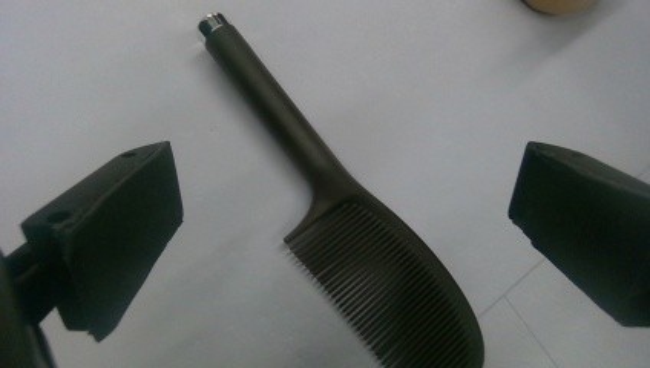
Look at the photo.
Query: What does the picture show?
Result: A dark comb with a long handle lies on a pale surface between two black gripper fingers, with part of a tan object at the top edge.
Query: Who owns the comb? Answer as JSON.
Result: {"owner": null, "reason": "can't tell from the photo"}
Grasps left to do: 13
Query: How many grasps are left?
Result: 13 grasps
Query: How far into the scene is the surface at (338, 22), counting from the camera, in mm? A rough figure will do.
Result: I'd estimate 197 millimeters.
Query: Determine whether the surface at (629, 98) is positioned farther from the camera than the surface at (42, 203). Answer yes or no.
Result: Yes.
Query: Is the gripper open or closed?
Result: It's open.
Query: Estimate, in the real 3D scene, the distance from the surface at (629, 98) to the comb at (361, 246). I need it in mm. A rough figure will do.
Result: 203 millimeters
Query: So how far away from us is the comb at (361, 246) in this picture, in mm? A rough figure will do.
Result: Somewhere near 162 millimeters.
